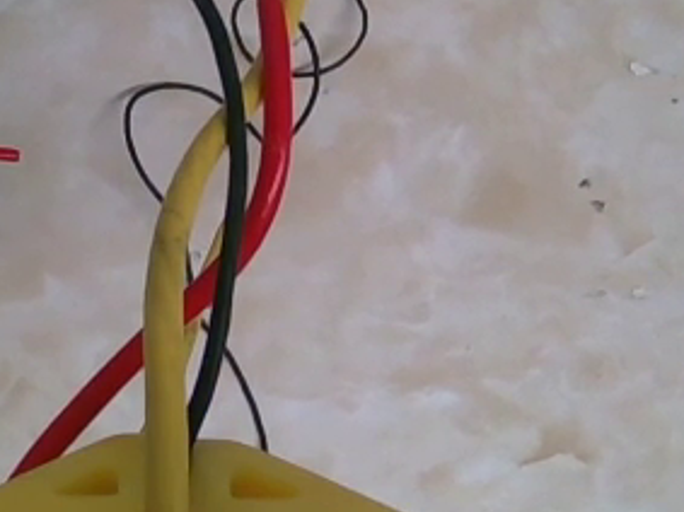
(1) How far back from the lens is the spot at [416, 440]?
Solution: About 310mm.
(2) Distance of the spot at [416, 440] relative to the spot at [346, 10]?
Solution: About 142mm.
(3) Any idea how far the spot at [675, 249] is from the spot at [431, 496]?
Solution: About 122mm.
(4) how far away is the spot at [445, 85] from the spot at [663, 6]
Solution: About 96mm.
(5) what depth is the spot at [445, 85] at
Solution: About 332mm.
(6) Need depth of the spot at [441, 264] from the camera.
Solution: About 322mm.
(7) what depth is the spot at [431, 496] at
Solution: About 308mm.
